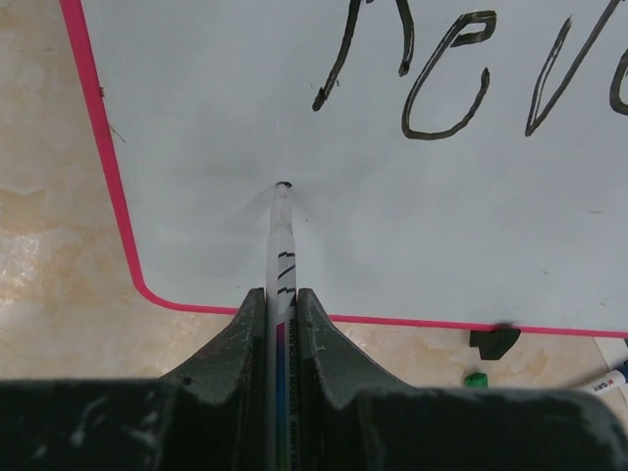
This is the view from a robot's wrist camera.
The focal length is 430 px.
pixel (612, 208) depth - 19 centimetres
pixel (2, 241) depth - 24 centimetres
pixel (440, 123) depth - 16 centimetres
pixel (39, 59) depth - 24 centimetres
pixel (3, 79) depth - 24 centimetres
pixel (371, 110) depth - 15 centimetres
